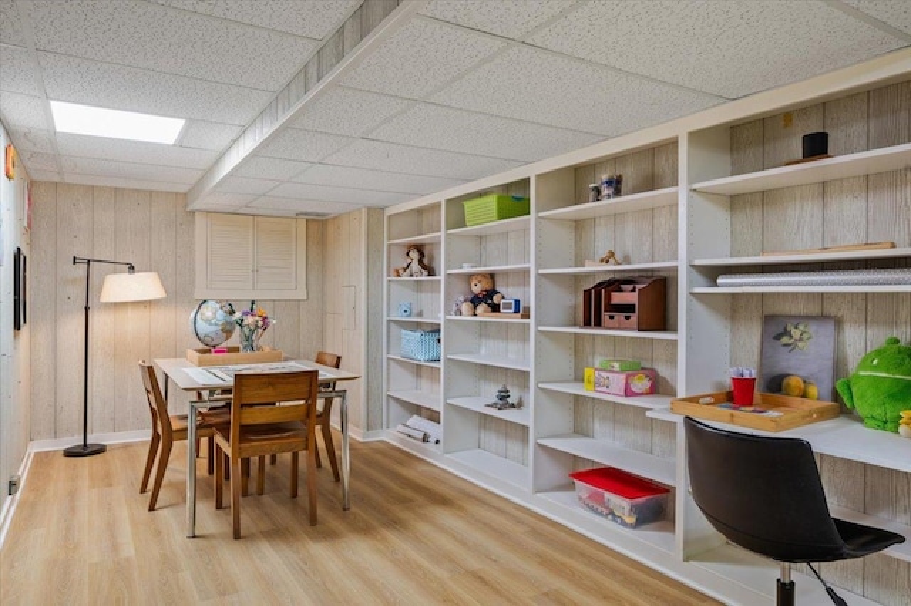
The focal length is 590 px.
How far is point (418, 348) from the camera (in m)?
4.871
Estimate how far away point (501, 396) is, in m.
4.117
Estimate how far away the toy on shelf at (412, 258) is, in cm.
508.2
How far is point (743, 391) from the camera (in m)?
2.459
